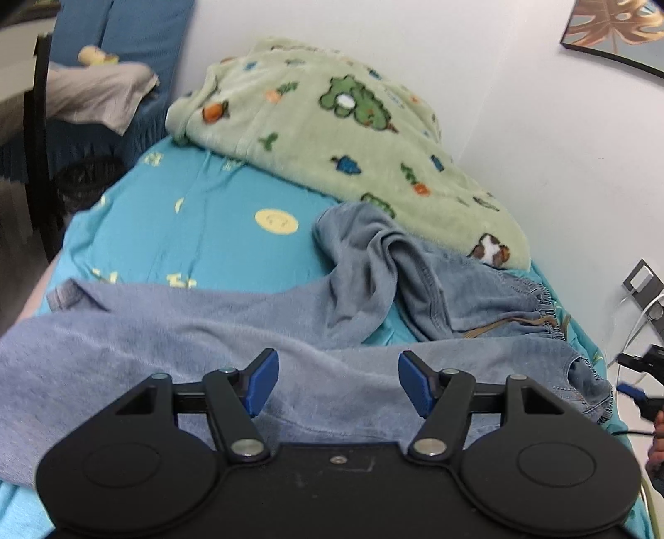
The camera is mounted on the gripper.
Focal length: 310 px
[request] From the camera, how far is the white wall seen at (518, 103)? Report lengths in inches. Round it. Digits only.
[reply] 34
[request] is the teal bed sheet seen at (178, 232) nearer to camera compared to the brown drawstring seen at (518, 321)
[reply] yep
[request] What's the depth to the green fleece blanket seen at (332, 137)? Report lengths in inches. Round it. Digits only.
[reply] 22
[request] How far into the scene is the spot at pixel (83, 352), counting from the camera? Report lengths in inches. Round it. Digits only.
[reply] 7
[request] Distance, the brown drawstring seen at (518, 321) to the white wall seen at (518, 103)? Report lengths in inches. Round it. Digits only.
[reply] 37
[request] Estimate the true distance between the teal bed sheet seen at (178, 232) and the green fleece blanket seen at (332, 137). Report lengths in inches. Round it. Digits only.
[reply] 14
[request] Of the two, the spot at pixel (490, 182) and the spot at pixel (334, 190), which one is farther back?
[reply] spot at pixel (490, 182)
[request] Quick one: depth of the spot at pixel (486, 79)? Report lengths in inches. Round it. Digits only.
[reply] 38
